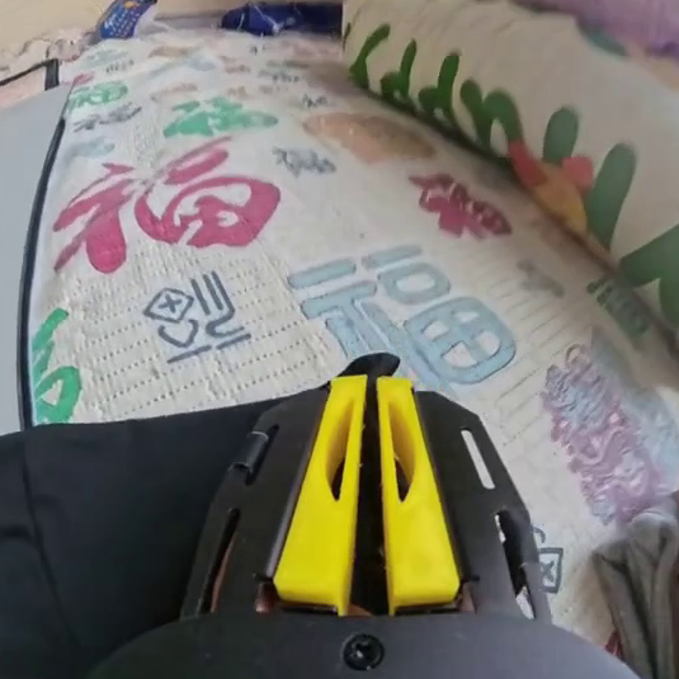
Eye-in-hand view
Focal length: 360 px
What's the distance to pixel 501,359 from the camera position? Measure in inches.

12.8 in

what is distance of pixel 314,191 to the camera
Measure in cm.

44.1 cm

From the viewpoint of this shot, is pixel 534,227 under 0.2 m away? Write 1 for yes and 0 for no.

0

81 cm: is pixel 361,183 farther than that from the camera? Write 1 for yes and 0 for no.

0

